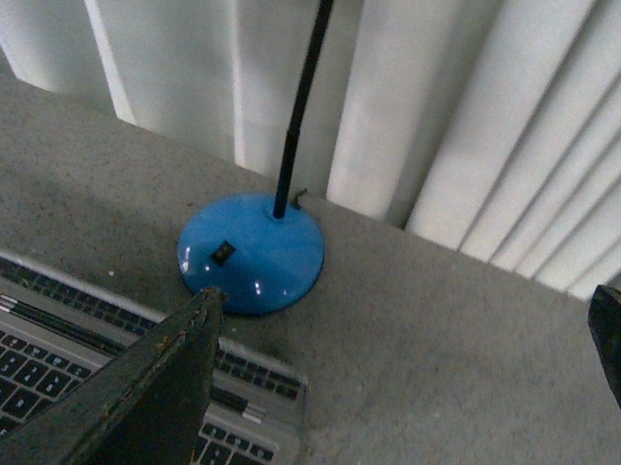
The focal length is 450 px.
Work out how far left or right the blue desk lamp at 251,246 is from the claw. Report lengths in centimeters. Left 11.1 cm.
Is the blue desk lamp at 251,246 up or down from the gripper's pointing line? Down.
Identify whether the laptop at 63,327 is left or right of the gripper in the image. Left.
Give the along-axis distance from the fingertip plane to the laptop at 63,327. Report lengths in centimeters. 18.3 cm.
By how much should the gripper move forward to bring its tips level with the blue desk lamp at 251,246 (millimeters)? 267 mm.
